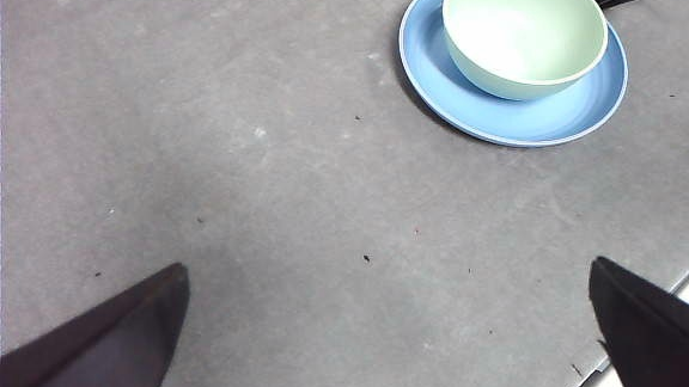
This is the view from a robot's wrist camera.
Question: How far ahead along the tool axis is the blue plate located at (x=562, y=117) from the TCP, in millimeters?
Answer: 338 millimeters in the pointing direction.

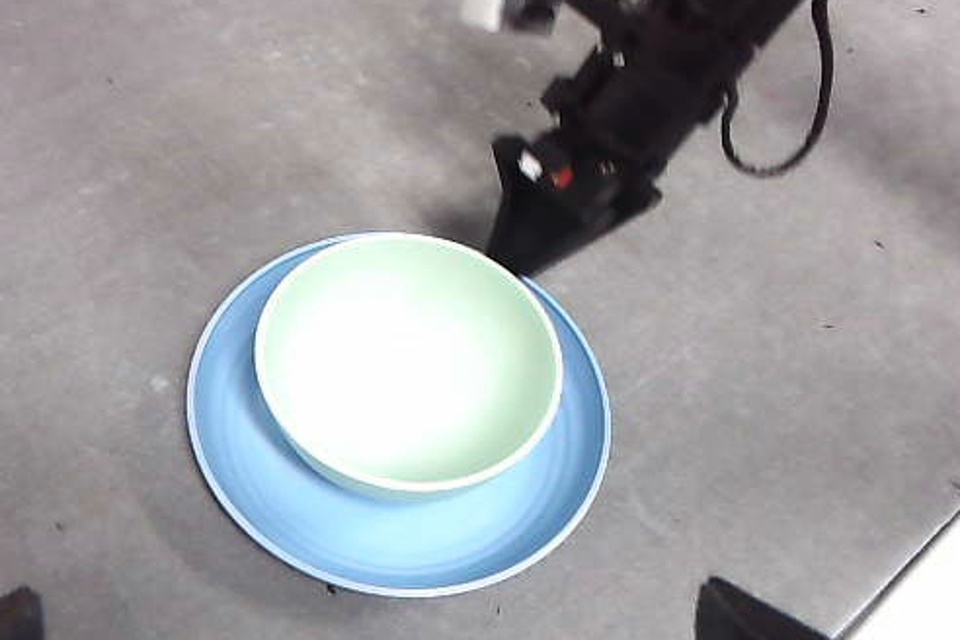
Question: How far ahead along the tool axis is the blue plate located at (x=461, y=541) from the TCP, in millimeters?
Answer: 248 millimeters in the pointing direction.

